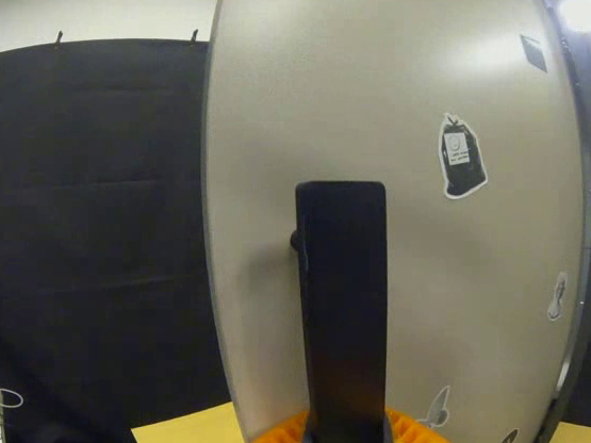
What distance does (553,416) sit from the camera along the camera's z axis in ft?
0.83

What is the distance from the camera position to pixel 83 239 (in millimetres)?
787

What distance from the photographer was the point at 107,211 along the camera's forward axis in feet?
2.67

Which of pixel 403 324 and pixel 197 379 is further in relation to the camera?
pixel 197 379

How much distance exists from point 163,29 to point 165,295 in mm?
894

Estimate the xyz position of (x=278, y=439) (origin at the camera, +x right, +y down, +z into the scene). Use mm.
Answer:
(-10, 89, 103)

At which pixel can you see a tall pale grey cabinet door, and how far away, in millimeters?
(397, 185), 139 millimeters

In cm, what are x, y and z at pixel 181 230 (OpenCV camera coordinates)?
(-30.4, 2.1, 89.6)

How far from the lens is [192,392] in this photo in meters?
0.87

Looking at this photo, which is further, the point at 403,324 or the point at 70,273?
the point at 70,273

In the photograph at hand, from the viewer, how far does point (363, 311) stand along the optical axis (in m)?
0.10

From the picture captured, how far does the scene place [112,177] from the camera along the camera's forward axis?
2.690 ft

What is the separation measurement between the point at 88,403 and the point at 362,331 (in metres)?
1.05

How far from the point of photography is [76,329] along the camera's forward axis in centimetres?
75.9

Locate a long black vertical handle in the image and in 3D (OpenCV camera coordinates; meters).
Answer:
(340, 314), at (0.013, 0.033, 0.103)

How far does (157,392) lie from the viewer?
83.3 centimetres

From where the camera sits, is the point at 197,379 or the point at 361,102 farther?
the point at 197,379

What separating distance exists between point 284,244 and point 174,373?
945mm

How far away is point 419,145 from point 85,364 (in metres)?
1.00
